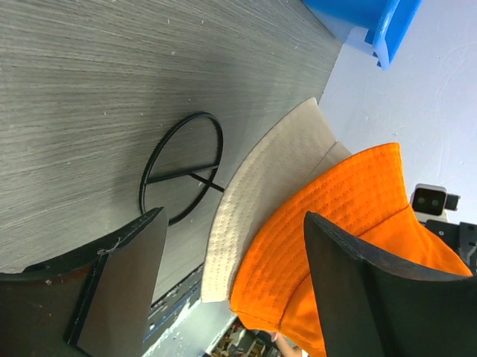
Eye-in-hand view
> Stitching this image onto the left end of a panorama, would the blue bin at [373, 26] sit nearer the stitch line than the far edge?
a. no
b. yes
b. yes
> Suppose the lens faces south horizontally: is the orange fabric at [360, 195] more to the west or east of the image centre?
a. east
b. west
b. west
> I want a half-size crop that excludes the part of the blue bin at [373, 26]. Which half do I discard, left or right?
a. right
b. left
a. right
